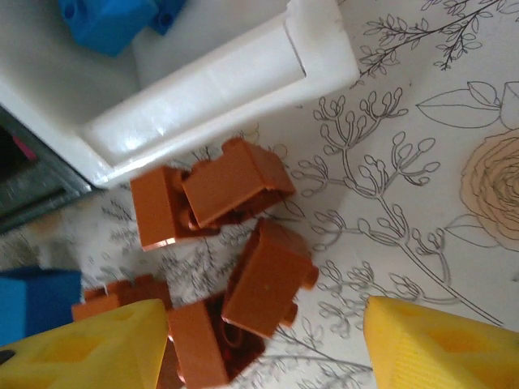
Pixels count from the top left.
### For the blue brick at pixel x=38, y=297 to come late in a sideways sweep across the picture, which side should the sweep start on, right or left?
right

### Moving rightward in the image from the brown lego at pixel x=274, y=267, is the gripper heading away from or toward the blue brick at pixel x=38, y=297?
away from

### If two balls were rolled at equal speed straight from the camera, one to the blue brick at pixel x=38, y=297 and one to the brown lego at pixel x=274, y=267, which object would be hit later, the brown lego at pixel x=274, y=267 or the blue brick at pixel x=38, y=297?
the blue brick

